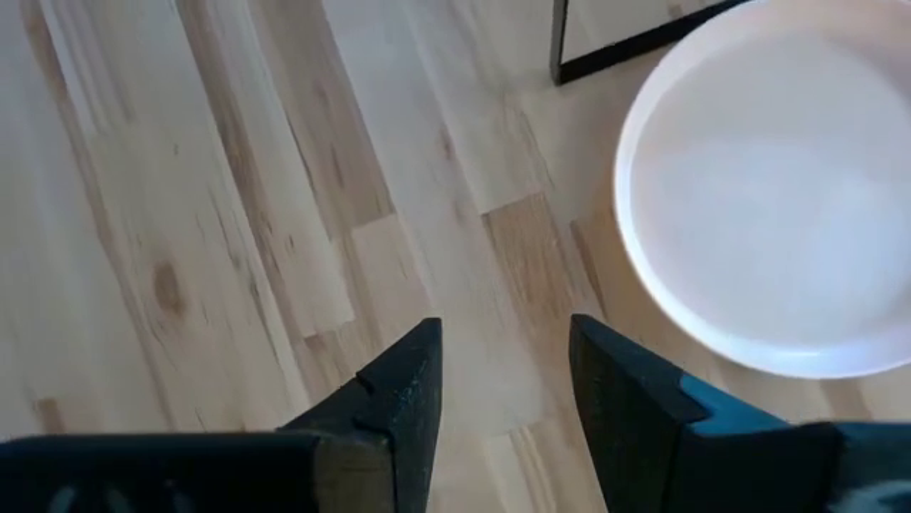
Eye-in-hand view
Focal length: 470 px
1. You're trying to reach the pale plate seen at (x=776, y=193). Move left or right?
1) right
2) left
1
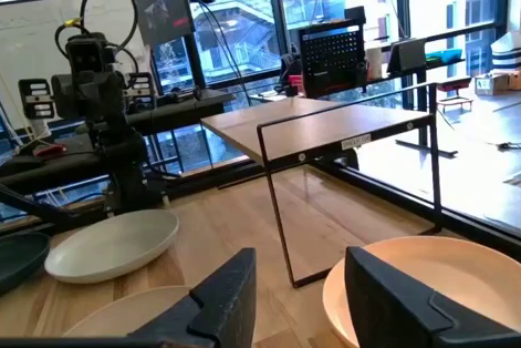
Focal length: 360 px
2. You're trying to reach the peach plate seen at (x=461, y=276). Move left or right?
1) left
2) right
2
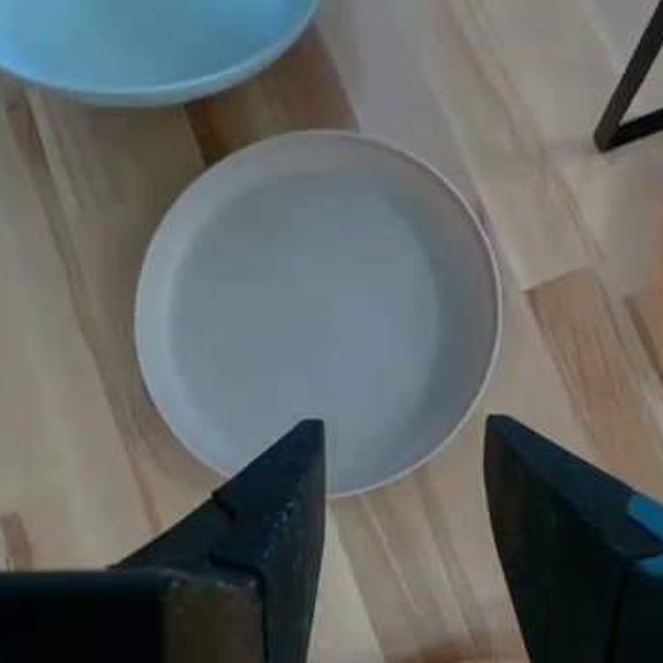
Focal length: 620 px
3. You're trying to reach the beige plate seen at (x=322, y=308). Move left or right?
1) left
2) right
1
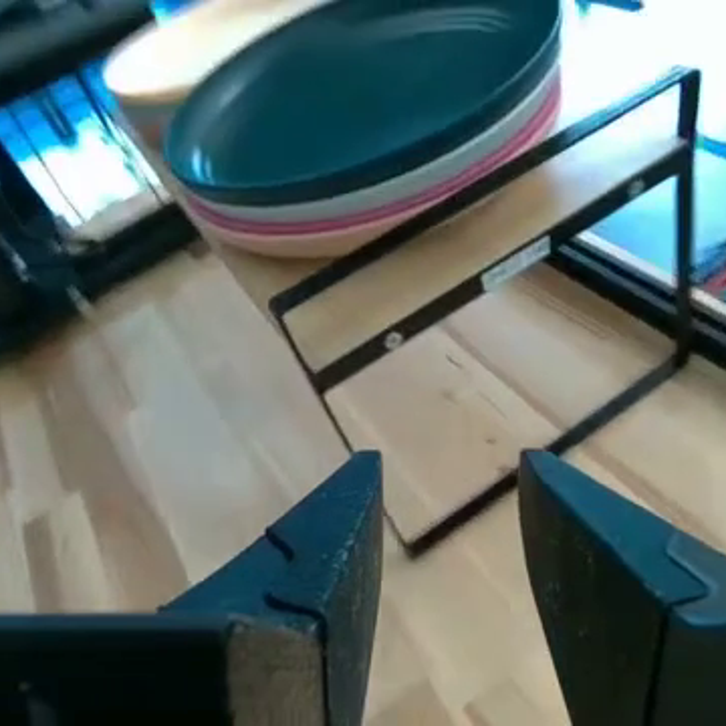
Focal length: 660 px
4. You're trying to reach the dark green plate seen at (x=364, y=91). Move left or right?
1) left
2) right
1
